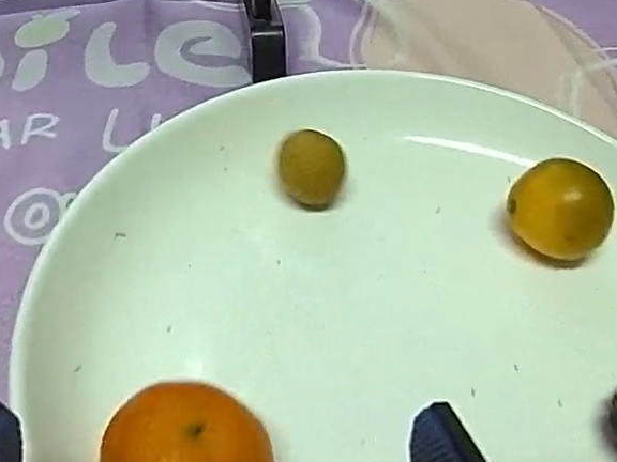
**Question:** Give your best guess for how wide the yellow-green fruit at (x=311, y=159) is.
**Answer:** 2.5 cm

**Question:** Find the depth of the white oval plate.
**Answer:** 22.2 cm

